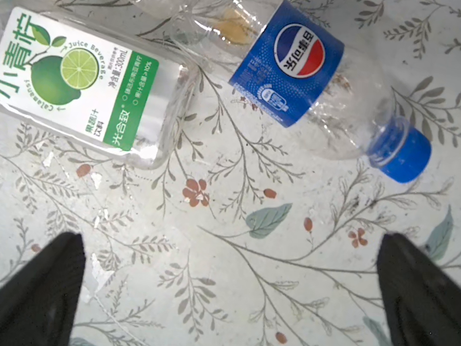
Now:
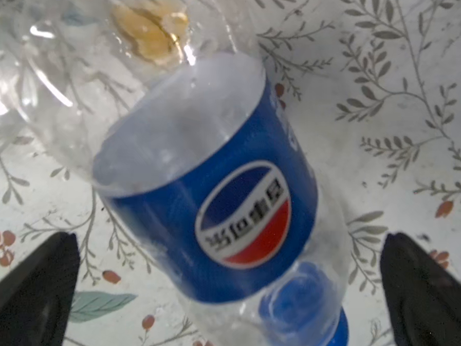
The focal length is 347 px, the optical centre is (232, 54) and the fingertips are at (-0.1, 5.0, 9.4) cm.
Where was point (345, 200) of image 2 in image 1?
[398, 79]
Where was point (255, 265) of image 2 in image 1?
[313, 73]
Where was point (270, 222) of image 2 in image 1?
[311, 50]
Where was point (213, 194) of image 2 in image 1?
[277, 38]
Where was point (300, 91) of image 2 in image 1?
[327, 22]
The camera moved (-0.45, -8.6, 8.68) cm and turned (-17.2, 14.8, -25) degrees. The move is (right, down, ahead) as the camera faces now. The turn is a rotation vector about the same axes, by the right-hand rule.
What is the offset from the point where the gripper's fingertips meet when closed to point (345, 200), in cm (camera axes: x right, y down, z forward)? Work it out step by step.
In image 1: (398, 79)
Lens distortion: small
Without the rotation = (398, 79) rotated by (17.2, -14.8, 25) degrees = (298, 23)
Parallax in y = 23 − 200 = -177 px
Pixels from centre = 23 − 54 = -31 px
Depth = (focal length × move down − pixels from centre × move ahead) ÷ parallax = (347 × (-8.6) − (-31) × 8.68) ÷ (-177) = (-2984.2 − (-269.08)) ÷ (-177) = -2715.12 ÷ (-177) = 15.3 cm
Right of the camera ≈ 5.0 cm
Down from the camera ≈ 6.0 cm
Offset = (right, down, depth) − fingertips = (5.0, 6.0, 15.3) − (-0.1, 5.0, 9.4) = (5.1, 1.0, 5.9) cm
If I closed now, would that point be between the fingertips? no
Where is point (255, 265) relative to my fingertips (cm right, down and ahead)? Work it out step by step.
In image 1: (313, 73)
Lens distortion: small
Without the rotation = (313, 73) rotated by (17.2, -14.8, 25) degrees = (232, -16)
Parallax in y = -16 − 265 = -281 px
Pixels from centre = -16 − 54 = -70 px
Depth = (focal length × move down − pixels from centre × move ahead) ÷ parallax = (347 × (-8.6) − (-70) × 8.68) ÷ (-281) = (-2984.2 − (-607.6)) ÷ (-281) = -2376.6 ÷ (-281) = 8.5 cm
Right of the camera ≈ 0.6 cm
Down from the camera ≈ 4.8 cm
Offset = (right, down, depth) − fingertips = (0.6, 4.8, 8.5) − (-0.1, 5.0, 9.4) = (0.7, -0.2, -0.9) cm
If I closed now, would that point be between the fingertips? yes
